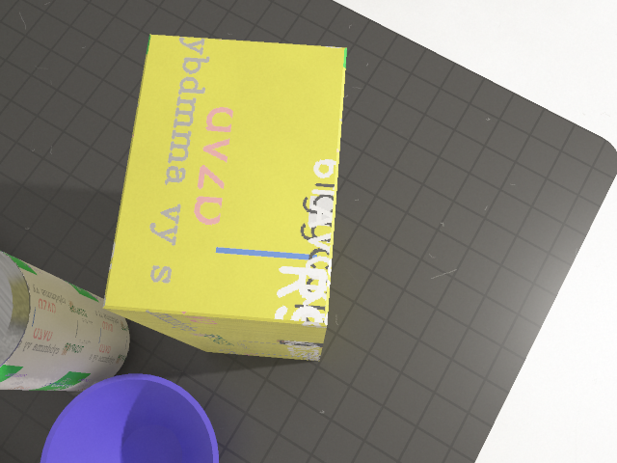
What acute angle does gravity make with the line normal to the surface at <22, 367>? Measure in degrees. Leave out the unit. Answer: 90
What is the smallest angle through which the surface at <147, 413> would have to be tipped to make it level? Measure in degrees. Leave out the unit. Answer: 58
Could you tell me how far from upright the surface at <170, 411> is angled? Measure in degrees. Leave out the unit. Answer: 31
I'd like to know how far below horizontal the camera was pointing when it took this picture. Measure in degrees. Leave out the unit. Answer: 75
